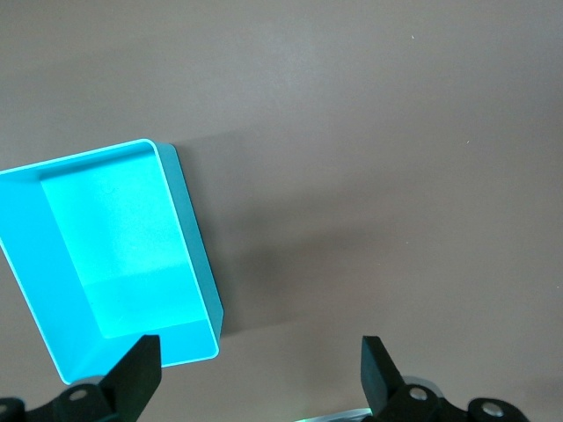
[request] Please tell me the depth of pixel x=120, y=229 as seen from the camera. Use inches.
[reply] 21.4
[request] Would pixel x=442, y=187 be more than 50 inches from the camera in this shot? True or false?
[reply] False.
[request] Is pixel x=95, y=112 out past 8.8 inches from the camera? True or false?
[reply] True.
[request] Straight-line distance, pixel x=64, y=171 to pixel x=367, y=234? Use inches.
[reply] 19.0
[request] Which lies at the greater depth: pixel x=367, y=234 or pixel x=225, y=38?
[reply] pixel x=367, y=234
